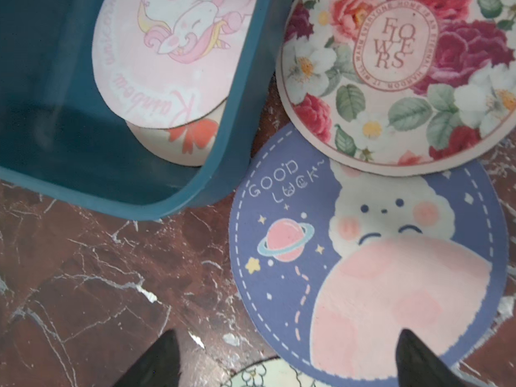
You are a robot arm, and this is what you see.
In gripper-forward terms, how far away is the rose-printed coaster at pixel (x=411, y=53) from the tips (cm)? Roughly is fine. 15 centimeters
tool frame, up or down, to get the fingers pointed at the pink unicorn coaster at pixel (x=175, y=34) up
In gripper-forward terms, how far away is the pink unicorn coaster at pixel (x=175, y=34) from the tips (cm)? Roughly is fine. 21 centimeters
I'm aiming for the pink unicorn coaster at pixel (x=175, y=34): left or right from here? left
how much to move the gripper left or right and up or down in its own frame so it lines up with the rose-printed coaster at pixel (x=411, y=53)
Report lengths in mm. right by 88 millimeters and up by 77 millimeters
